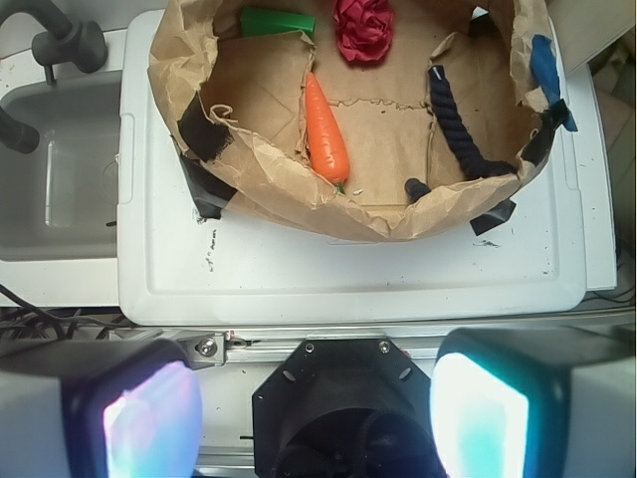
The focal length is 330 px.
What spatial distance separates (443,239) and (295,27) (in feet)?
0.71

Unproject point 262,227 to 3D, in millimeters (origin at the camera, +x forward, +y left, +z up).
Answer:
(286, 35, 14)

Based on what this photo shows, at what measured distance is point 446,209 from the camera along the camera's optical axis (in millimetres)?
159

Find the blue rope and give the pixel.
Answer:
[452,124]

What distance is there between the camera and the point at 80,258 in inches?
12.17

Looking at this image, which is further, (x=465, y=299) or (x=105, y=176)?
(x=105, y=176)

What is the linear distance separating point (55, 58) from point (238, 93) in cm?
18.9

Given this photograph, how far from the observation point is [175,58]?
189 mm

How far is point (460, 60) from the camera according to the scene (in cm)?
27.9

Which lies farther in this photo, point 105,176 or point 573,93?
point 105,176

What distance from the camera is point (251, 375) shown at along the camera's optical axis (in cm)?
28.0

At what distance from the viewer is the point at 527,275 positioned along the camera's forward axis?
27.5cm

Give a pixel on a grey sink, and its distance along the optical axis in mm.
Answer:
[61, 180], 380 mm

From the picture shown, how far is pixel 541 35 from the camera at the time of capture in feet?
0.57

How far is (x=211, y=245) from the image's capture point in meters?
0.29

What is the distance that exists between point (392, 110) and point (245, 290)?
20.1cm

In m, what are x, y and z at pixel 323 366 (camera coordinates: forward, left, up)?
(0.259, -0.017, -0.098)

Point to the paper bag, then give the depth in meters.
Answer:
(299, 203), 0.163 meters

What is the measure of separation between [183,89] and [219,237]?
0.459 ft

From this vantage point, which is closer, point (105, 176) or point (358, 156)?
point (358, 156)
